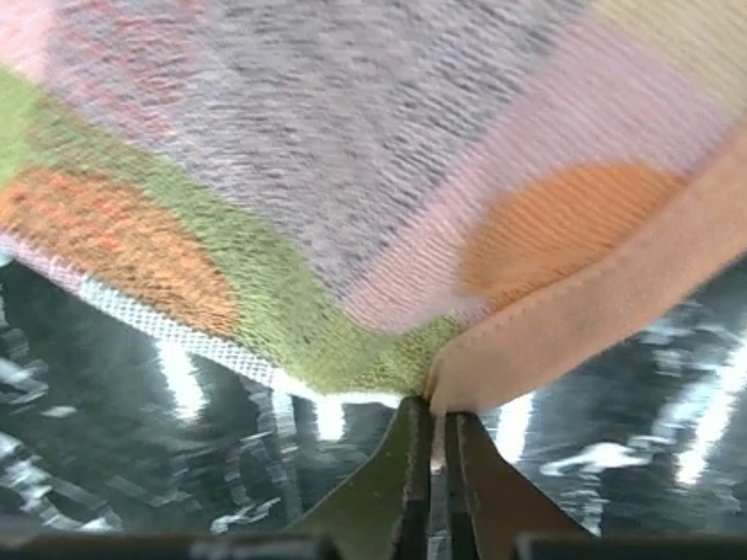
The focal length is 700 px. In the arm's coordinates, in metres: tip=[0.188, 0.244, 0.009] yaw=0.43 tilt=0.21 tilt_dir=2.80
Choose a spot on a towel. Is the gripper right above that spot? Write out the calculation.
Towel: at (351, 141)
Going straight down, the gripper lands at: (438, 416)
Gap right in the image ~ -0.013 m
Gap up in the image ~ 0.063 m
Image right, in the arm's axes = (cos(yaw), sin(yaw)) = (cos(0.43), sin(0.43)) = (0.909, 0.417)
Image up, in the arm's axes = (-sin(yaw), cos(yaw)) = (-0.417, 0.909)
Move = gap right * image right + gap up * image up = -0.013 * (0.909, 0.417) + 0.063 * (-0.417, 0.909) = (-0.038, 0.052) m
New position = tip + move = (0.188, 0.244) + (-0.038, 0.052) = (0.150, 0.296) m
Length of the move = sqrt((-0.038)**2 + 0.052**2) = 0.064 m
Lined up (within 0.02 m)? 0.064 >= 0.02, so no
